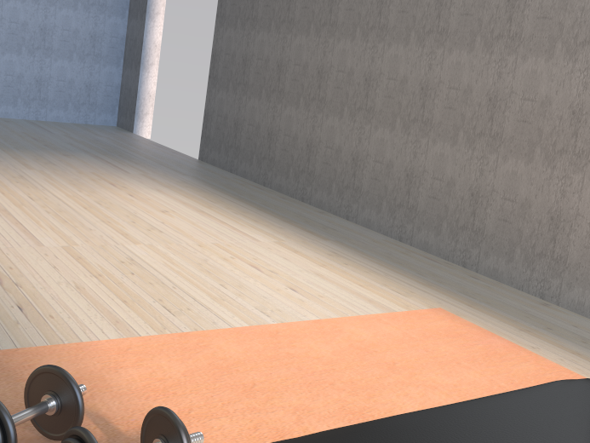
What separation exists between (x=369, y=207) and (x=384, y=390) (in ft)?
7.83

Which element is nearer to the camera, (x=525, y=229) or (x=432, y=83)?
(x=525, y=229)

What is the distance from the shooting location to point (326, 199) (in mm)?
4963

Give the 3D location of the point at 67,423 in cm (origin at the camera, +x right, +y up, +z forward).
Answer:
(-51, -45, 172)

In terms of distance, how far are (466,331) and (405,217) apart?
4.81 ft

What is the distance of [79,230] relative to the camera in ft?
11.8

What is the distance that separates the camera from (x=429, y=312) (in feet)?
10.3

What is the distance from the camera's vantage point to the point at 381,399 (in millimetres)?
2237

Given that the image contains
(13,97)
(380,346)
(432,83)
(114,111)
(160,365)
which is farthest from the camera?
(114,111)

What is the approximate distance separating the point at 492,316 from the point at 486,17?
5.23 ft

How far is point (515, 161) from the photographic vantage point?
12.2 ft

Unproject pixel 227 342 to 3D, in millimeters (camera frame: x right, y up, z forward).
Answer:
(-220, -396, 2492)

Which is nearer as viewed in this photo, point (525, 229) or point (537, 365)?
point (537, 365)

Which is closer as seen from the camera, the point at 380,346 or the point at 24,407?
the point at 24,407

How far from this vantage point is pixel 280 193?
537 centimetres

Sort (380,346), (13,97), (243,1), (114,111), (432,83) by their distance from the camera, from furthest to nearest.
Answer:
(114,111) > (13,97) > (243,1) > (432,83) > (380,346)

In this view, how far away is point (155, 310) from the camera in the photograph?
2697mm

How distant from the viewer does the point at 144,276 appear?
3.06m

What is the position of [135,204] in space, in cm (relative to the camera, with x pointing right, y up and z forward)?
(-92, 10, 436)

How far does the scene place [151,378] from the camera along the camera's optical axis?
215 cm

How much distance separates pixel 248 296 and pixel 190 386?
88 cm

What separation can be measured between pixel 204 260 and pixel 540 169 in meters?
1.64

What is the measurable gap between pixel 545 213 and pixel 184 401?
2.20m
